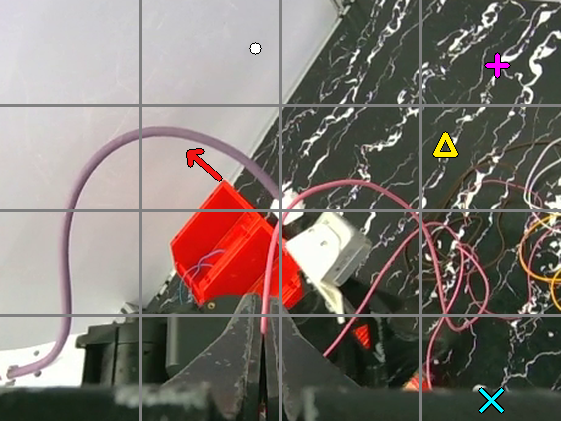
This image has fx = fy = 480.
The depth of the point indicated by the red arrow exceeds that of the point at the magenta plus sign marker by 185mm.
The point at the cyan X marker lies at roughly 33mm from the camera.
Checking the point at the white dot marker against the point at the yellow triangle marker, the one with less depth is the point at the yellow triangle marker.
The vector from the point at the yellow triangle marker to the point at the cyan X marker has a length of 691mm.
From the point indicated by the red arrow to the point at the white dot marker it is 223mm.
